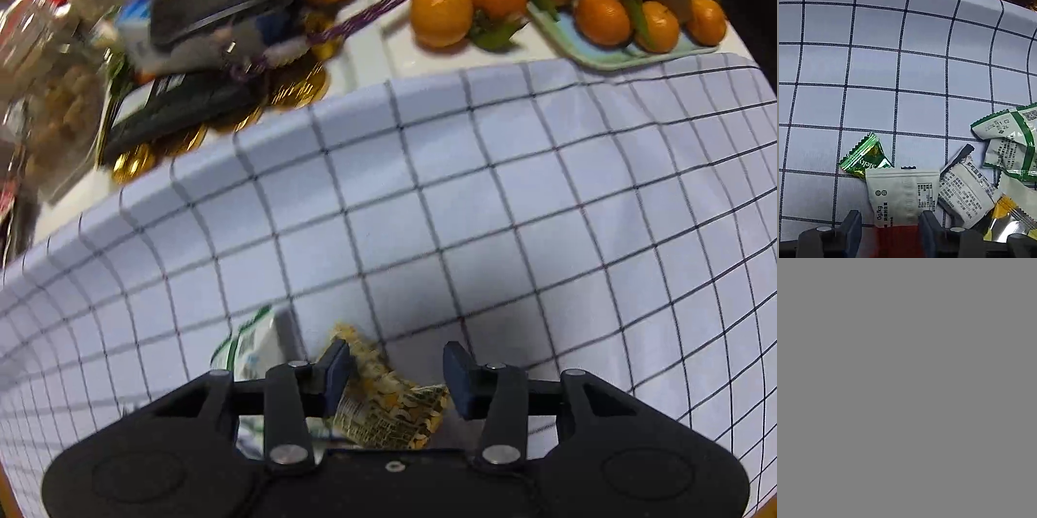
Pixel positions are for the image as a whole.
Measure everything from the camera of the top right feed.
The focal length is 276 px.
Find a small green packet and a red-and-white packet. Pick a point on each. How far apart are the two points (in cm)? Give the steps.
Small green packet: at (865, 157), depth ≈ 19.2 cm
Red-and-white packet: at (902, 207), depth ≈ 17.6 cm
Gap in the image plane ≈ 4.1 cm
Depth gap = 19.2 - 17.6 = 1.6 cm
Distance = sqrt(gap in the image plane^2 + depth gap^2) = sqrt(4.1^2 + 1.6^2) = 4.4 cm
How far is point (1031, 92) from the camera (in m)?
0.23
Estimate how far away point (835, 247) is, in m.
0.10
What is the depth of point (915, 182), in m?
0.18
